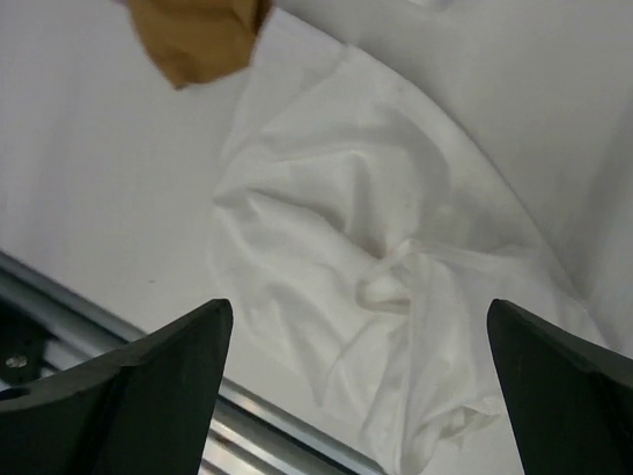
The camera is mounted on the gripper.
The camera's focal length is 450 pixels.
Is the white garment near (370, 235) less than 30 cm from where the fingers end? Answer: Yep.
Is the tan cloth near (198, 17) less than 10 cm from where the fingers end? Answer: Nope.
